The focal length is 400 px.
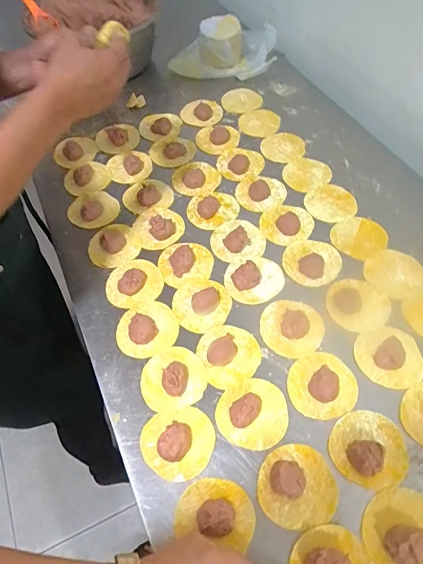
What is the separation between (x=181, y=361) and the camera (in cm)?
51.4

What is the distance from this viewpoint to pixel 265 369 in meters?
0.503

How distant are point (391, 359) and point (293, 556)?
0.241 meters

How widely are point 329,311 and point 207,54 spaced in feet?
2.079

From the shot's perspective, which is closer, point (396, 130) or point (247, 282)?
point (247, 282)

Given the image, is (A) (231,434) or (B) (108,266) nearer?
(A) (231,434)

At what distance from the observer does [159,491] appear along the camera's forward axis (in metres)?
0.436

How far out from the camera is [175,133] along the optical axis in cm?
76.8

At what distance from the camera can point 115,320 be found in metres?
0.551

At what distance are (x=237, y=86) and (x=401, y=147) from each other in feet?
1.282

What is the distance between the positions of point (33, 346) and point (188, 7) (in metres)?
1.160

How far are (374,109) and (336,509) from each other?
0.831 metres

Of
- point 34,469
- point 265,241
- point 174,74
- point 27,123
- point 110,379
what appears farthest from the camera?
point 34,469

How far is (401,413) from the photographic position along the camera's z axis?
1.526 ft

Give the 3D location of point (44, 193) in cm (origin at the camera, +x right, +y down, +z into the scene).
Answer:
(-29.0, -15.3, 69.8)

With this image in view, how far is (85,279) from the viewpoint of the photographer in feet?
1.977

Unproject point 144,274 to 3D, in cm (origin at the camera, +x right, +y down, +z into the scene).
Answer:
(-9.8, -1.0, 58.6)

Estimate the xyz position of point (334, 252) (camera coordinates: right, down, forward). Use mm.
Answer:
(184, -45, 602)

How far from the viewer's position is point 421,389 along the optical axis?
477mm

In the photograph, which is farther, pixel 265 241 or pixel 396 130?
pixel 396 130

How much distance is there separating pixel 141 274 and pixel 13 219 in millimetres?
189

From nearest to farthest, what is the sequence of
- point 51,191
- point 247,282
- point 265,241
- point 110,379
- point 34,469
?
point 110,379
point 247,282
point 265,241
point 51,191
point 34,469

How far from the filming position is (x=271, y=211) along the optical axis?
0.651 meters
